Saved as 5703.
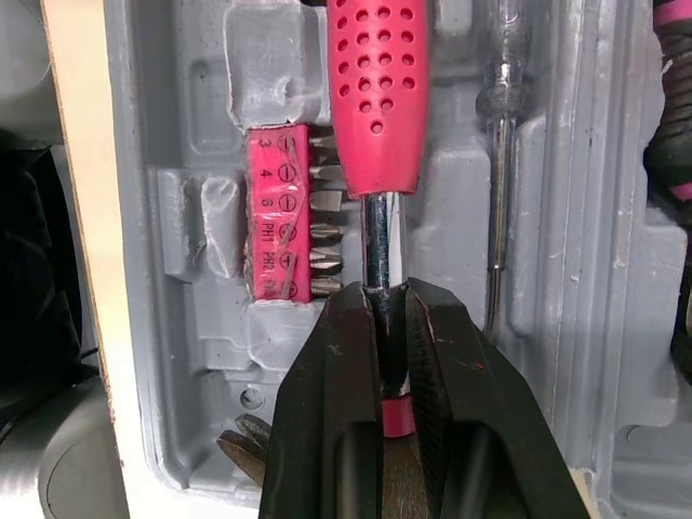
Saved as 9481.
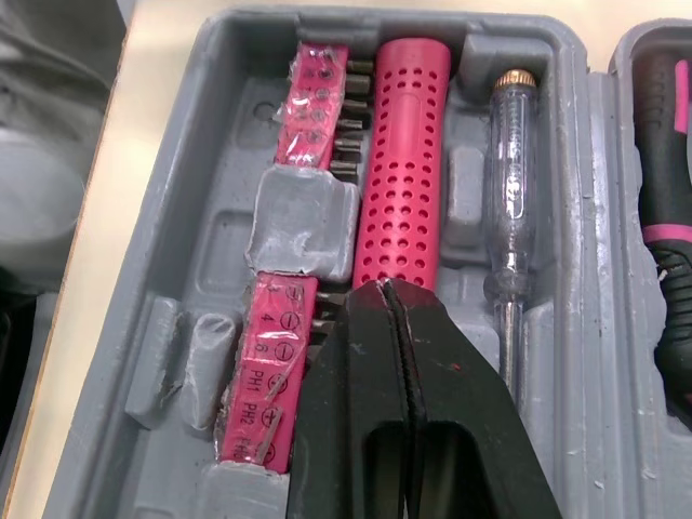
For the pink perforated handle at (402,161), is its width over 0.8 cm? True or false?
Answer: true
